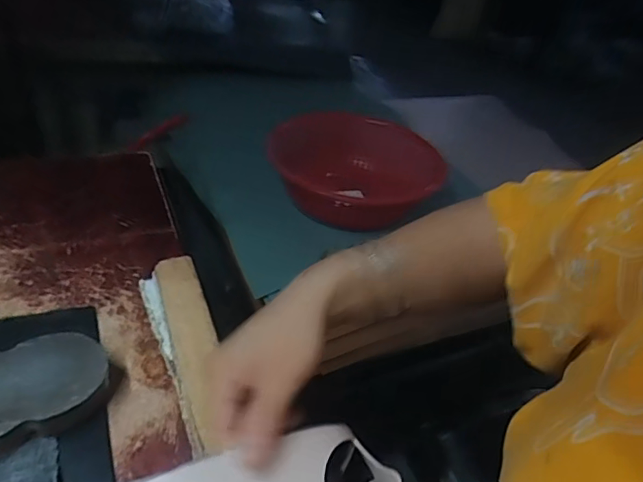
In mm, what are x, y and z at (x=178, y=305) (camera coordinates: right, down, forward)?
(-125, 56, 440)

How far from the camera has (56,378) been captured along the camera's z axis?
0.348 meters

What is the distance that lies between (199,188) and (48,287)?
674 mm

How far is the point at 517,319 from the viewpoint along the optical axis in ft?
1.170

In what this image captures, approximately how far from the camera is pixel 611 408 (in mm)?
190

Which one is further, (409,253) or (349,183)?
(349,183)

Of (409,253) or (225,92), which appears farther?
(225,92)

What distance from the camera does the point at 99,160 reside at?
60.3cm

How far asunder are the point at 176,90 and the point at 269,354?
1.443 metres

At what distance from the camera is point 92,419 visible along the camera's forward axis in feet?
1.199

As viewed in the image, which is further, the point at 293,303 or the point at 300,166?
the point at 300,166

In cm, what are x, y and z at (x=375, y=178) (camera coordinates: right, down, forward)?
(11.8, -13.8, 110.9)

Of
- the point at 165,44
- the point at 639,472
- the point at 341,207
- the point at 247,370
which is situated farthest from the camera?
the point at 165,44

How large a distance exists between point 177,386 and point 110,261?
0.527 feet

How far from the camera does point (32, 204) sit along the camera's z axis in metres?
0.533

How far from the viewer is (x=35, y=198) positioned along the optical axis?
0.540 m

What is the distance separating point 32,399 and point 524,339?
340 millimetres

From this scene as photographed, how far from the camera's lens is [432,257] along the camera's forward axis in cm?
36.0

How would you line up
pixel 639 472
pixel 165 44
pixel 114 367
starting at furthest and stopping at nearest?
pixel 165 44, pixel 114 367, pixel 639 472

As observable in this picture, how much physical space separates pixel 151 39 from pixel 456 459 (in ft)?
4.538

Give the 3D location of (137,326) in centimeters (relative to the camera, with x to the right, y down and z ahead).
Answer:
(-15.8, 7.4, 43.4)

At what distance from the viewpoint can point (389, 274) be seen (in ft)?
1.124
